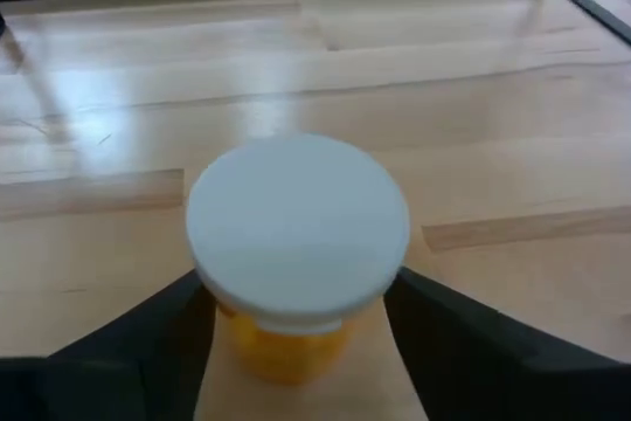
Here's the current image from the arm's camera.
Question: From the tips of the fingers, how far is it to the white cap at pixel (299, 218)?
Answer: 4.1 centimetres away.

